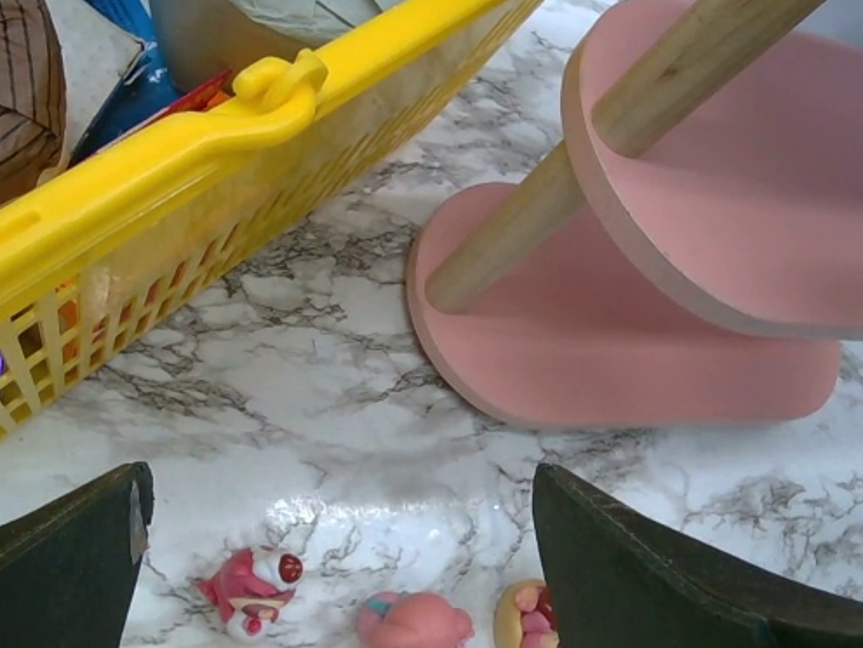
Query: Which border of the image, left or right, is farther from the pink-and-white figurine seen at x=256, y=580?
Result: Right.
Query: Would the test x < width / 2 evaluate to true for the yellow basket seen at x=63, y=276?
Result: Yes.
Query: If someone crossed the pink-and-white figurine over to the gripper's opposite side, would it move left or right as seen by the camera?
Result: Right.
